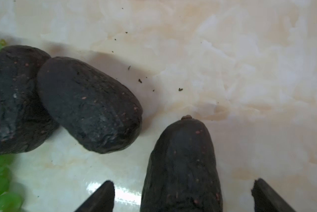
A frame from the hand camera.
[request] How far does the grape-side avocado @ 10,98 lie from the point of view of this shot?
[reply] Roughly 4.9 inches from the viewpoint.
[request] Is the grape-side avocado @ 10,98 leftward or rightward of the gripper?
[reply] Pretty sure it's left.
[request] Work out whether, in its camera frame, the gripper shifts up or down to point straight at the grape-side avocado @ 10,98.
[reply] It's up.
